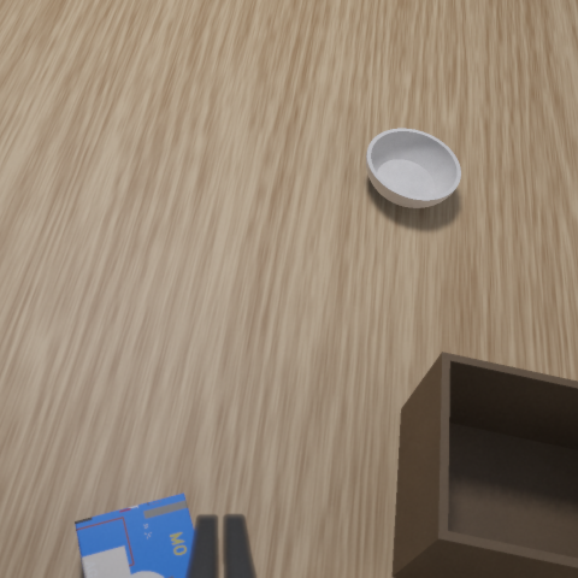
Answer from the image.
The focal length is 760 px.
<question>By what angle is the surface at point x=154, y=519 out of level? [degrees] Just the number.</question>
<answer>0</answer>
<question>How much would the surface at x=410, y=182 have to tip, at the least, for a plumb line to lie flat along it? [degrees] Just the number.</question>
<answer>90</answer>
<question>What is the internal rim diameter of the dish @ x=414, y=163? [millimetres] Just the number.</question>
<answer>59</answer>
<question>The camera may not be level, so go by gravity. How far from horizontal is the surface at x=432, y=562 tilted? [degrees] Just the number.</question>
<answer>90</answer>
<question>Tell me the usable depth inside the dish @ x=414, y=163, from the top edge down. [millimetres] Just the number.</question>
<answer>18</answer>
